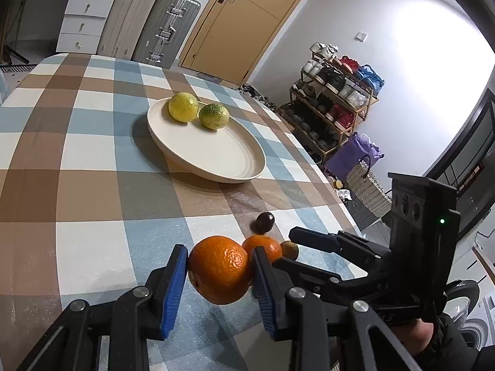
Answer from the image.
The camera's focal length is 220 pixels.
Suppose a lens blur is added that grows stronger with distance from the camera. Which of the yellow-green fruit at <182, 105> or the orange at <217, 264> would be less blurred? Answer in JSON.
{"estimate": "the orange"}
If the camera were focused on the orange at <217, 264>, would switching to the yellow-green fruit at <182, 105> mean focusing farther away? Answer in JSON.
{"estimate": "yes"}
